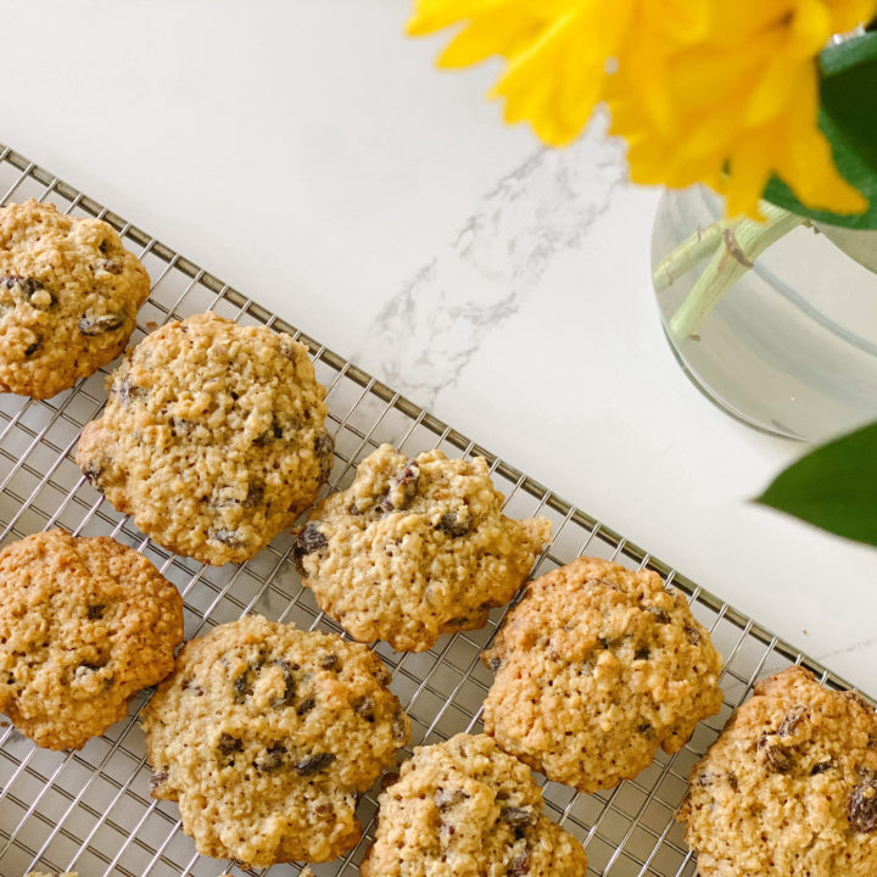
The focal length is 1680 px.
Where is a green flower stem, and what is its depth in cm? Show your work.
Position in the image: (731, 264)
Edges: (671, 333), (782, 208)
Apparent span = √((782 - 671)² + (333 - 208)²) = 167 px
Physical span ≈ 4.5 cm
Depth = focal length · physical span / apparent span = 1680 · 4.5 / 167 = 45.3 cm
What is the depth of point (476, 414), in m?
0.541
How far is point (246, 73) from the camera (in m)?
0.559
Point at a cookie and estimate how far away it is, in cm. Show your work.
Position in the image: (273, 741)
Edges: (156, 797), (387, 682)
Apparent span = √((387 - 156)² + (797 - 682)²) = 258 px
Physical span ≈ 7.4 cm
Depth = focal length · physical span / apparent span = 1680 · 7.4 / 258 = 48.2 cm
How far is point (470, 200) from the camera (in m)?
0.555
